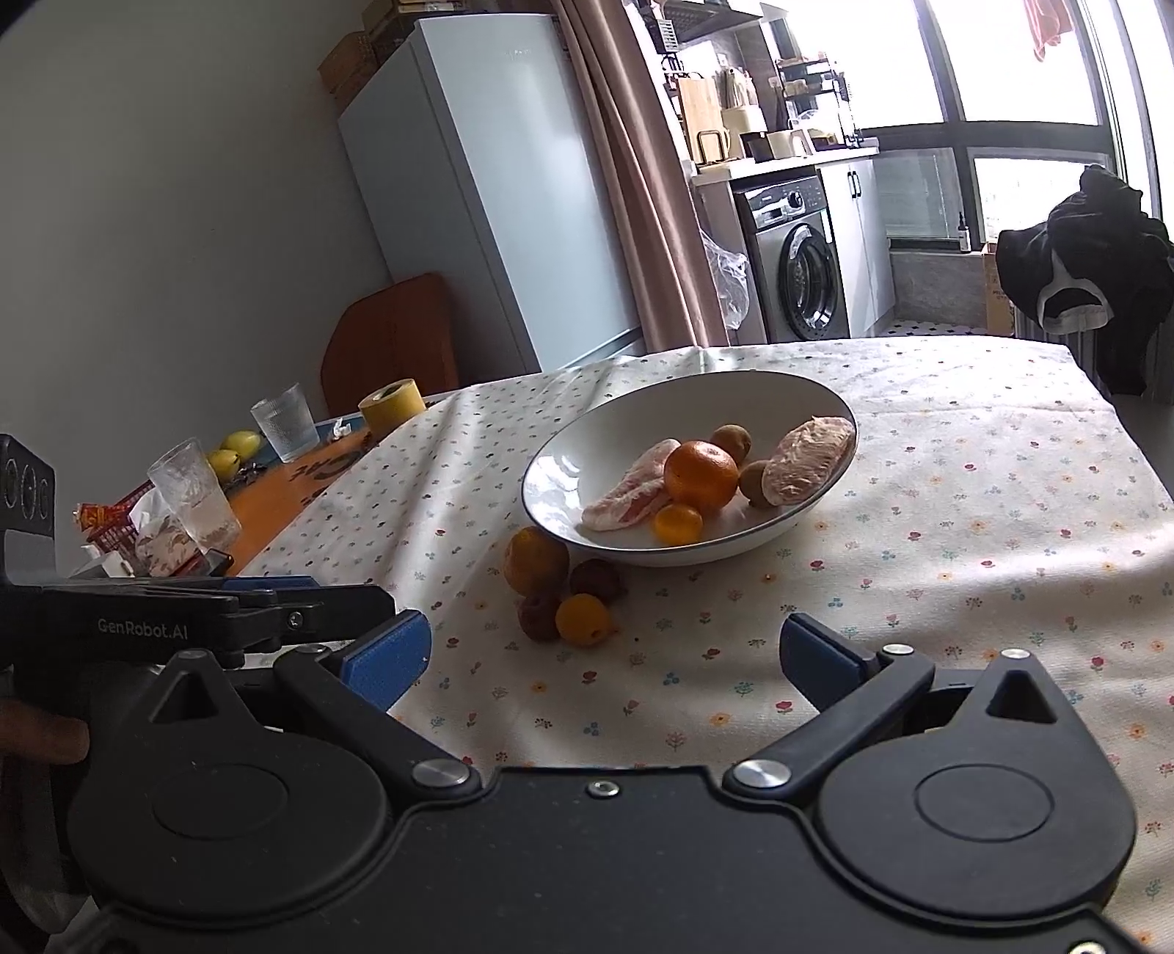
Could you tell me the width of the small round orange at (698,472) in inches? 1.7
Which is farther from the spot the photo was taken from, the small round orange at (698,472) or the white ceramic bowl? white ceramic bowl
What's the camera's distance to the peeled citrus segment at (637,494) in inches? 12.7
